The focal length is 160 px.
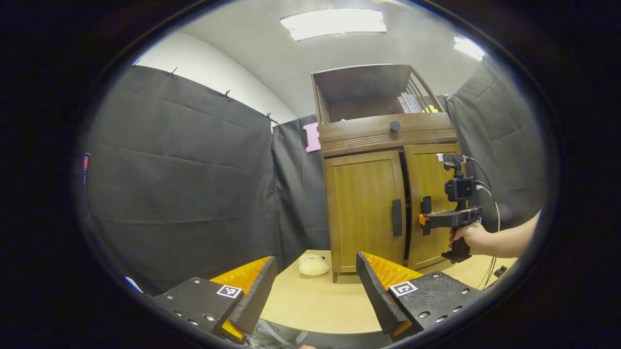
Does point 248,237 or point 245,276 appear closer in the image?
point 245,276

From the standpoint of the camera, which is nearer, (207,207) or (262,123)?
(207,207)

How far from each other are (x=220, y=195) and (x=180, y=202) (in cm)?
28.0

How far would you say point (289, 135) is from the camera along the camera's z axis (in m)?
1.24

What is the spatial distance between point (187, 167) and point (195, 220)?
35.8 centimetres

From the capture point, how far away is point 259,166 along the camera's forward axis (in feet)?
3.85

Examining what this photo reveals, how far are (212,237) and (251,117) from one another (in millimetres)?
1178

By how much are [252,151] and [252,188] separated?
34.7 cm

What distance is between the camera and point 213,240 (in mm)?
717

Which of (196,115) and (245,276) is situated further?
(196,115)

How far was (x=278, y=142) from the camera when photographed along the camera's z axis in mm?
1257

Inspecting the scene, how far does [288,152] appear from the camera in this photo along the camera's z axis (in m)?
1.21

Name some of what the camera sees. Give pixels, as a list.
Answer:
- wooden shoe cabinet [383,136]
- wooden table [310,305]
- cable [492,203]

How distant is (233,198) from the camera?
0.92 meters

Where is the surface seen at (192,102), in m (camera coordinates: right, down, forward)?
(-0.921, -0.663, 0.818)

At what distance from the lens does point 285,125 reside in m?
1.30

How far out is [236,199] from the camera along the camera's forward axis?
932mm

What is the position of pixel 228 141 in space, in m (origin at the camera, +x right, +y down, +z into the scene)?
(-0.612, -0.299, 1.015)
